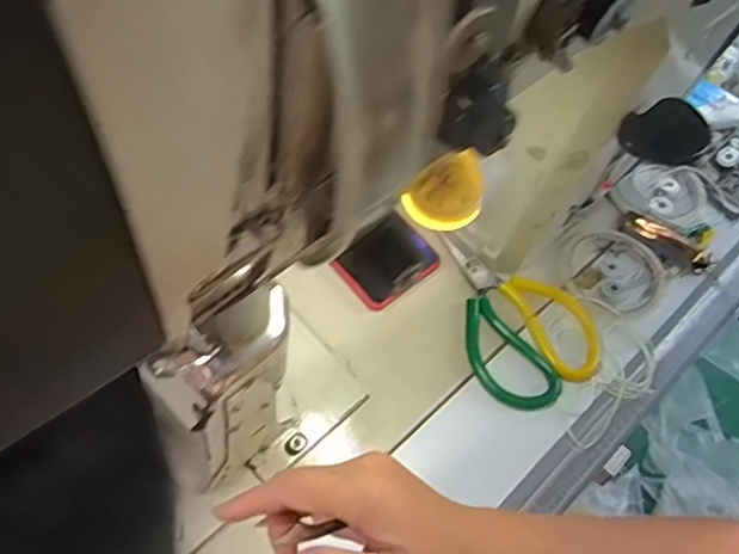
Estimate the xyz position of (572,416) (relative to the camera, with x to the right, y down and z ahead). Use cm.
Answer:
(15.7, 10.8, 51.7)

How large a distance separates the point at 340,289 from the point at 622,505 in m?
0.913

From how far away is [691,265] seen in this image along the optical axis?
1.962 ft

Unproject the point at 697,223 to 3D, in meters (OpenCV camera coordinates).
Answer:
(0.310, -0.050, 0.627)

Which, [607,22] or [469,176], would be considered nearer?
[607,22]

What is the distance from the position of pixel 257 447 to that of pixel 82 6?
408 millimetres

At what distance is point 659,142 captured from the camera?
40.5 cm

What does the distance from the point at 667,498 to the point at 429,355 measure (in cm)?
91.8

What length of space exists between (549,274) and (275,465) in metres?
0.284

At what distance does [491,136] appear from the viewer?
172mm

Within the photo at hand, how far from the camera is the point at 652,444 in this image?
130.3cm

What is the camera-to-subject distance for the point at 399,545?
0.315 m

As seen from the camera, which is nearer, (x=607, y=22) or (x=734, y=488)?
(x=607, y=22)

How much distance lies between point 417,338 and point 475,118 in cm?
38.6

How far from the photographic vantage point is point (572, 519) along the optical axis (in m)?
0.374

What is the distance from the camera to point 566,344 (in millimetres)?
550

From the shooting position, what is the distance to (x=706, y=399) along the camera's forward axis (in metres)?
1.367

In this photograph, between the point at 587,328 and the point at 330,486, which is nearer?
the point at 330,486

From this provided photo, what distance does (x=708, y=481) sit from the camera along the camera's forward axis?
49.32 inches

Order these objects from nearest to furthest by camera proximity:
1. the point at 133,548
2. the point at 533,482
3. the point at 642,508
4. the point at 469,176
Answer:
the point at 469,176 → the point at 133,548 → the point at 533,482 → the point at 642,508

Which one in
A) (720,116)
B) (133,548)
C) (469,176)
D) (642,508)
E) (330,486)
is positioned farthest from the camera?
(642,508)

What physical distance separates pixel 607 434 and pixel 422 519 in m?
0.256

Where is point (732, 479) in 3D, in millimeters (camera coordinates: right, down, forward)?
(695, 387, 1269)
